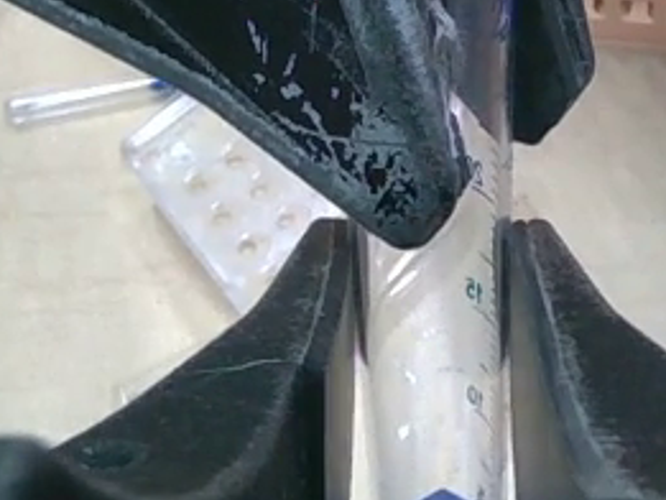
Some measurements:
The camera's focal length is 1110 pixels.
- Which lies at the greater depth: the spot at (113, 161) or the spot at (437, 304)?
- the spot at (113, 161)
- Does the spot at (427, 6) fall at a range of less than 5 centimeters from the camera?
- no
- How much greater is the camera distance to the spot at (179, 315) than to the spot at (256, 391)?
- 36.4 centimeters
